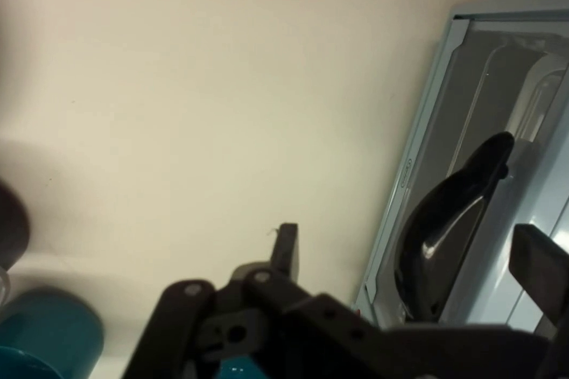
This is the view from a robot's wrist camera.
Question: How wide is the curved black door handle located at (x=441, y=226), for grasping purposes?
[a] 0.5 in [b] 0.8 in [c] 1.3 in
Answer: [c]

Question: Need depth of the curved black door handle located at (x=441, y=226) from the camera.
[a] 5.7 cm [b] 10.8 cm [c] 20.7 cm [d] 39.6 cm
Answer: [c]

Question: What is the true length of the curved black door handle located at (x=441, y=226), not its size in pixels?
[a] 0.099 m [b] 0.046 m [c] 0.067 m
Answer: [a]

